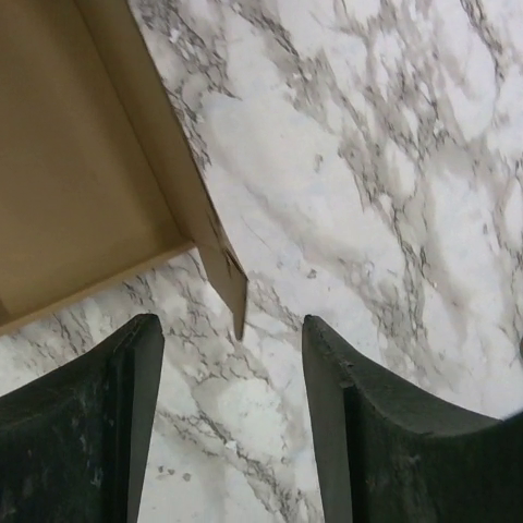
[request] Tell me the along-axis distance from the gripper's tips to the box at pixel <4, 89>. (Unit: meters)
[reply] around 0.178 meters
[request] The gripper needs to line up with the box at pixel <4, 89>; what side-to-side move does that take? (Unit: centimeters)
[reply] 13.9 centimeters left
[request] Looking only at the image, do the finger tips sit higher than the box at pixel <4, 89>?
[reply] no
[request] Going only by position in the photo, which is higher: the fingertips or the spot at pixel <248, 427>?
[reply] the fingertips
